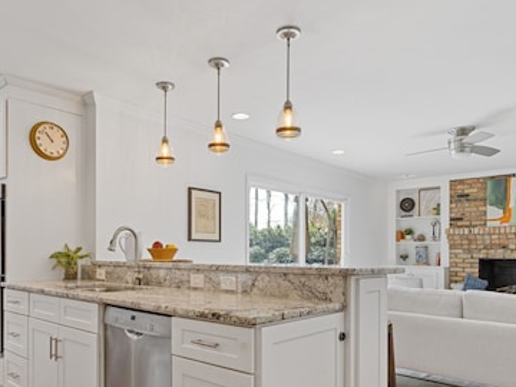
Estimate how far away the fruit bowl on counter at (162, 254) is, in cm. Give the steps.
Edges: (148, 253), (178, 250)
Actual size ≈ 22.8 cm
Size in the image = sqrt((178 - 148)^2 + (253 - 250)^2) = 30 px
Focal length ≈ 440 px
Depth = focal length * actual size / size in the image = 440 * 22.8 / 30 = 334.4 cm
